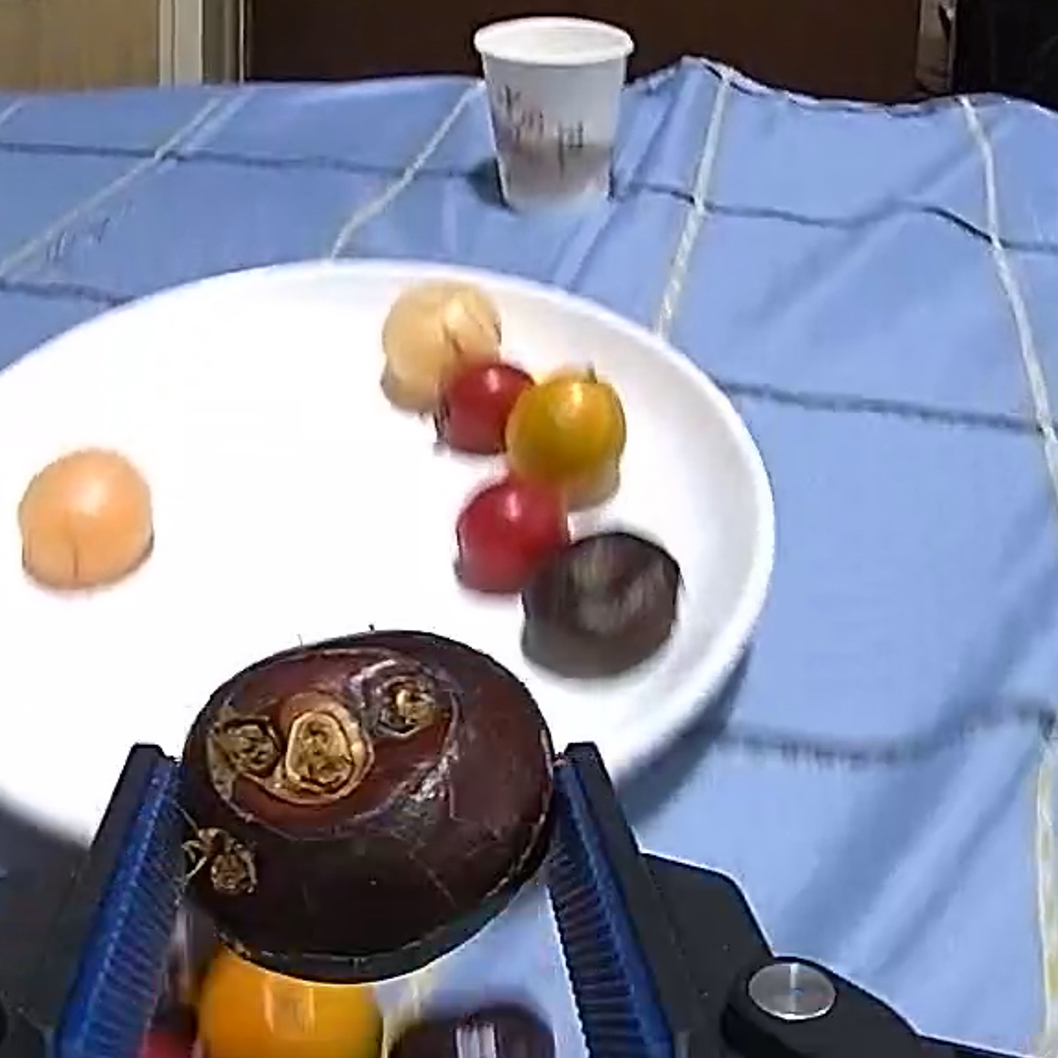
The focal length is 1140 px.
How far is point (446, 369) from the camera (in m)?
0.374
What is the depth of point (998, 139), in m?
0.550
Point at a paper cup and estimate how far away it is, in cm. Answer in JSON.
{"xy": [550, 69], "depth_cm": 47.7}
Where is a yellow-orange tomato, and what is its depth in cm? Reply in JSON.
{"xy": [293, 1051], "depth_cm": 19.4}
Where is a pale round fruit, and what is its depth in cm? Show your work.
Pixel: (89, 509)
Edge pixels: (85, 450), (85, 588)
Apparent size = 588 - 450 = 138 px
True size ≈ 4.1 cm
Distance from the camera = focal length × true size / apparent size = 1140 × 4.1 / 138 = 33.9 cm
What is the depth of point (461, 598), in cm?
31.9
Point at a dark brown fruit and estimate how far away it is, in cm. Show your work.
Pixel: (365, 784)
Edge pixels: (183, 807), (546, 807)
Apparent size = 546 - 183 = 363 px
True size ≈ 3.7 cm
Distance from the camera = focal length × true size / apparent size = 1140 × 3.7 / 363 = 11.6 cm
